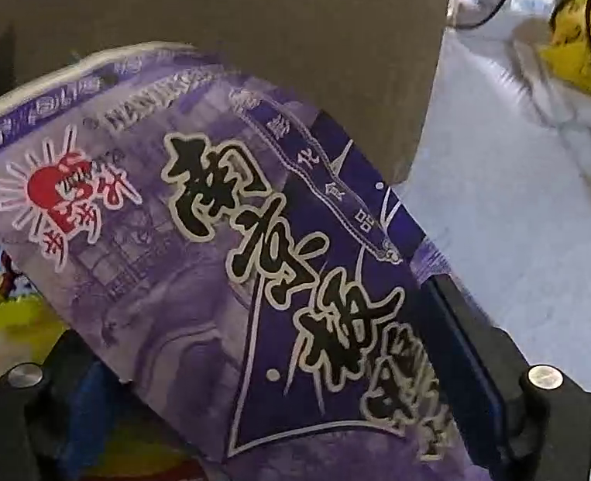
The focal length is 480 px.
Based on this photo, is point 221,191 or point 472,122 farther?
point 472,122

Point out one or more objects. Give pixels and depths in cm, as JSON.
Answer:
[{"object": "purple snack bag", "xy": [259, 268], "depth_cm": 10.5}]

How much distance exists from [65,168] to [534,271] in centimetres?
19.6

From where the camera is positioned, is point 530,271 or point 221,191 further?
point 530,271

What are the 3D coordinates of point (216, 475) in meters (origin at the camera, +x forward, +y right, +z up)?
(0.097, -0.017, -0.054)

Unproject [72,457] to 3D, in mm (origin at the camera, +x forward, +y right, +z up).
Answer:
(69, -37, -38)

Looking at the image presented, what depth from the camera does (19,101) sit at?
0.091 metres

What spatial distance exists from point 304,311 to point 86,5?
15.5 centimetres

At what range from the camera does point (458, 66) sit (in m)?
0.304

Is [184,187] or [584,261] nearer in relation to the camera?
[184,187]

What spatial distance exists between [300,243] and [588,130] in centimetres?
24.7

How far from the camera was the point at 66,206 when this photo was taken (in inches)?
3.50

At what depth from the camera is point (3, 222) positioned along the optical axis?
3.17 inches

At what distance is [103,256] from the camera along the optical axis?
3.55 inches

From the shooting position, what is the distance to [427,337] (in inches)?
4.16

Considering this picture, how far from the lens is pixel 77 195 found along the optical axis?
0.298 ft

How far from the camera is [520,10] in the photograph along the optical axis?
0.312 meters
